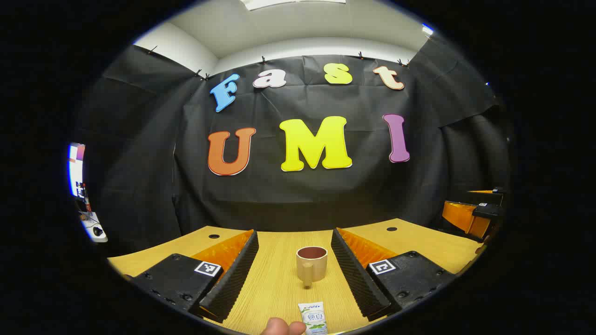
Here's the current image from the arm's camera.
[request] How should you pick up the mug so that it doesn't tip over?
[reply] Grip it gently and keep it upright.
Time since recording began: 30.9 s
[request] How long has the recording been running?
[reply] The recording has been running for 30.9 s.
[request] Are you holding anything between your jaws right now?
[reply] No, the jaws are open and not gripping anything.
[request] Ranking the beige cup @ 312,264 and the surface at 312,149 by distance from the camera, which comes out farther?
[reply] Between the beige cup @ 312,264 and the surface at 312,149, the more distant from the lens is the surface at 312,149.
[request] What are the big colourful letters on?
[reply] The letters are on the black cloth backdrop.
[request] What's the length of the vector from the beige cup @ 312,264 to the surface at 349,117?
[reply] The straight-line distance between the beige cup @ 312,264 and the surface at 349,117 is 0.731 meters.
